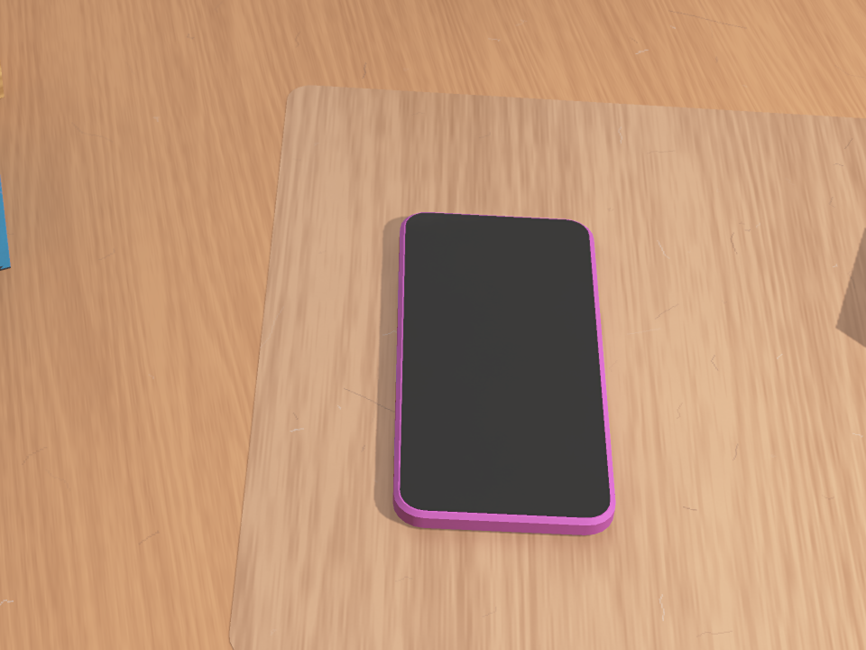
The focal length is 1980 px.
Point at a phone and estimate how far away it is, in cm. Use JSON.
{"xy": [501, 377], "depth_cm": 70.0}
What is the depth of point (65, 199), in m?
0.766
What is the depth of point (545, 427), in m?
0.684
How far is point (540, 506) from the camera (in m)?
0.658
